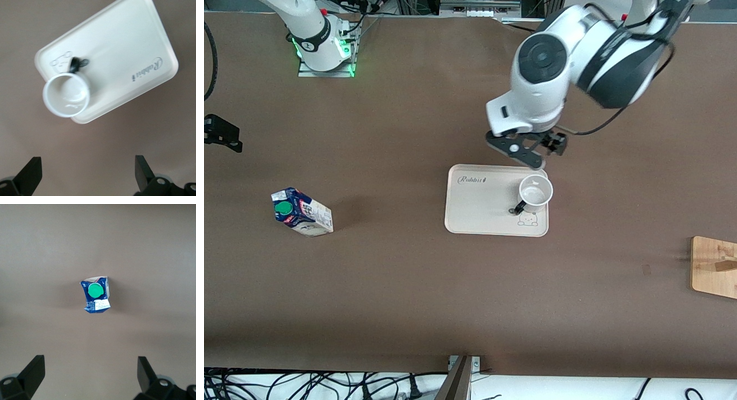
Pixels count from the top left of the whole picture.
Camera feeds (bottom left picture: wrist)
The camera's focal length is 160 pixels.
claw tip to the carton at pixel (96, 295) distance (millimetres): 205
